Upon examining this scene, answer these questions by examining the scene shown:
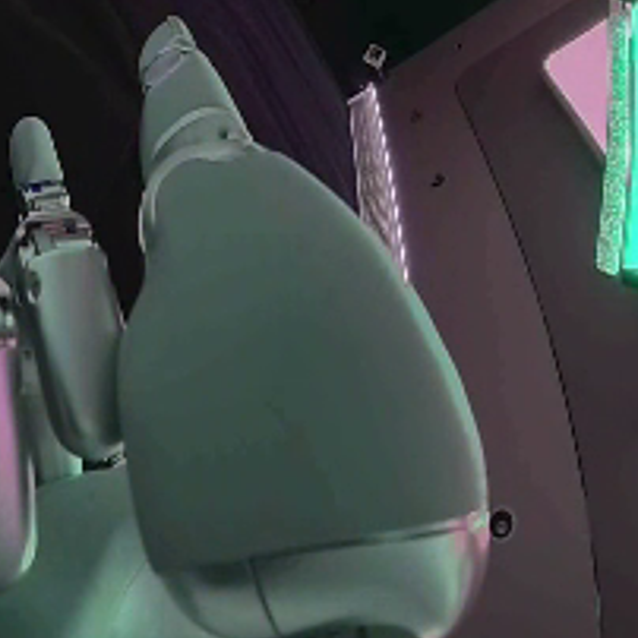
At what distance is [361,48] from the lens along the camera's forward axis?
8.891 ft

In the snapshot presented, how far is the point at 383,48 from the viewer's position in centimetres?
275.6

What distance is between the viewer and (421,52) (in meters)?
2.802

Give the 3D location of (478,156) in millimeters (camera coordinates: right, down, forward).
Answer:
(934, -674, 2353)

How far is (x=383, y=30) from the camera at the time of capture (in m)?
2.656

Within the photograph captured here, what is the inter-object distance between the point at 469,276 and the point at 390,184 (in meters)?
0.685

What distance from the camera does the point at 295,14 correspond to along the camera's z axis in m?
2.214

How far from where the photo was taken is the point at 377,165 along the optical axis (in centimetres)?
264.2

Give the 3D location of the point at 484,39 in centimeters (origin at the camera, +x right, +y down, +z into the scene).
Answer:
(120.6, -137.3, 260.2)

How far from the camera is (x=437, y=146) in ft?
8.175

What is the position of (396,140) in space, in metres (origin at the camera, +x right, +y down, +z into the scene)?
(0.519, -0.857, 2.635)

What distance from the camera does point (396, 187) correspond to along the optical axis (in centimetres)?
251.8

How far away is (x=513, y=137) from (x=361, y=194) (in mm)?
930

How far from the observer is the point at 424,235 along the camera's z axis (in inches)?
91.84
